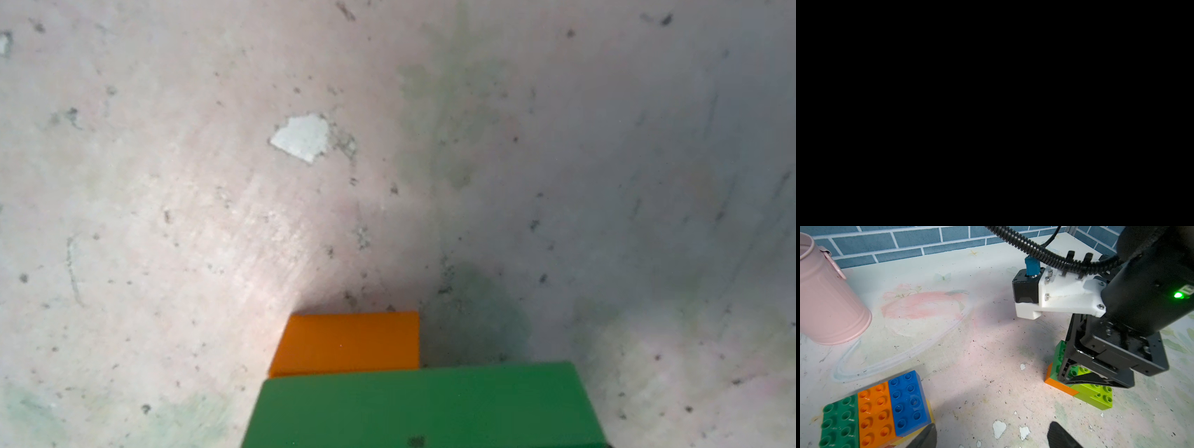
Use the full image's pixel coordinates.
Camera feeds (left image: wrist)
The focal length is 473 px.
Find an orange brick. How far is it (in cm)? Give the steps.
Location: (354, 345)
Endpoints: (277, 345), (418, 342)
Size in the image = sqrt((418 - 277)^2 + (345 - 342)^2) = 141 px
True size ≈ 3.2 cm
Depth = focal length * true size / size in the image = 473 * 3.2 / 141 = 10.7 cm
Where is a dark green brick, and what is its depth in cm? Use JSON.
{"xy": [423, 409], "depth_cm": 8.5}
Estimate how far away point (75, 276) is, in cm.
11.3
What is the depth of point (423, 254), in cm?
11.1
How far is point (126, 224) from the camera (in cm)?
10.8
